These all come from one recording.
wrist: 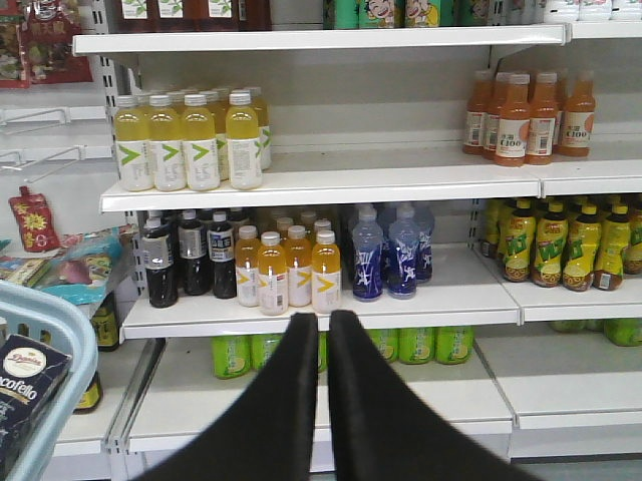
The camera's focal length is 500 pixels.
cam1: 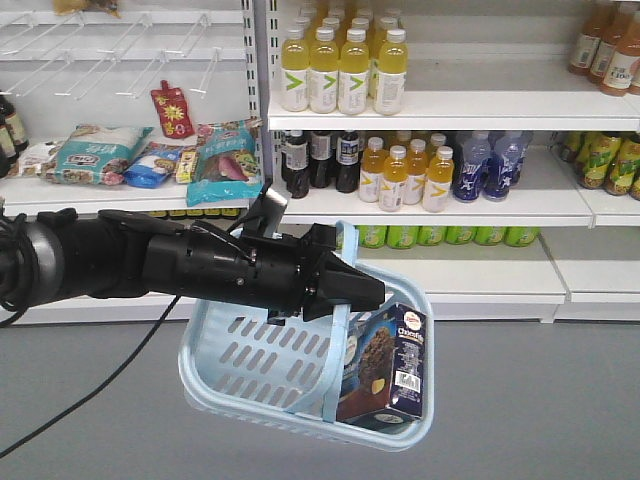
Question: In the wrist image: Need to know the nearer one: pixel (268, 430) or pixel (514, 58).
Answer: Pixel (268, 430).

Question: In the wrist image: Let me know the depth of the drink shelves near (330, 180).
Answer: 1065 millimeters.

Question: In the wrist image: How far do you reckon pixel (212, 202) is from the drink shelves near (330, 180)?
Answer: 253 millimeters.

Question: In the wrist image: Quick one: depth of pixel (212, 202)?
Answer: 999 millimeters.

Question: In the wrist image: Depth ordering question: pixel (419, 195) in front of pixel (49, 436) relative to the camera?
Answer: No.

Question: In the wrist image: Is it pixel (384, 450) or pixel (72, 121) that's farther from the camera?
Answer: Pixel (72, 121).

